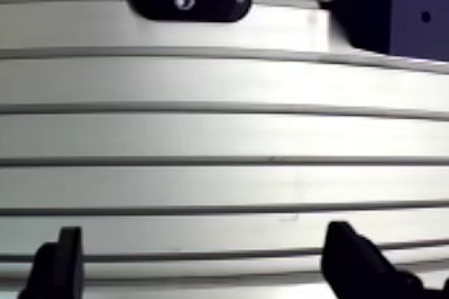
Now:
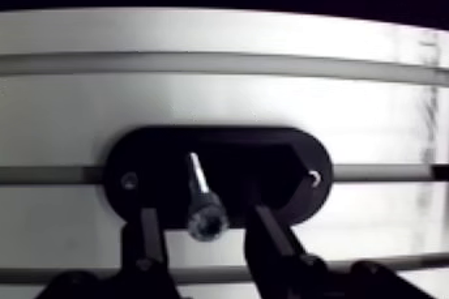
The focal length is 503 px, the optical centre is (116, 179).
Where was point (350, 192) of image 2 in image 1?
[266, 12]
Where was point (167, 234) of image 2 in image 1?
[164, 24]
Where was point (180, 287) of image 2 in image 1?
[172, 58]
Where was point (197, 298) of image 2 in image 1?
[181, 65]
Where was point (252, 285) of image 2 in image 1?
[212, 59]
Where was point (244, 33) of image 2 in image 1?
out of view
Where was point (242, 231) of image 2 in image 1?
[204, 27]
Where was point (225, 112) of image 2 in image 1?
out of view
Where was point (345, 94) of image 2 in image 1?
out of view
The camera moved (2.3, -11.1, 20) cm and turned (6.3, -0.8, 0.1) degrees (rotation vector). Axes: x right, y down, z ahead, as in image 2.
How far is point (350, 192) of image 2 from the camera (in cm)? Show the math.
In image 1: (266, 12)
Lens distortion: too large to triangulate
Depth by eye ≈ 22.6 cm
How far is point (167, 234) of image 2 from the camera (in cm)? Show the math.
In image 1: (164, 24)
Lens distortion: too large to triangulate
Depth by eye ≈ 23.1 cm
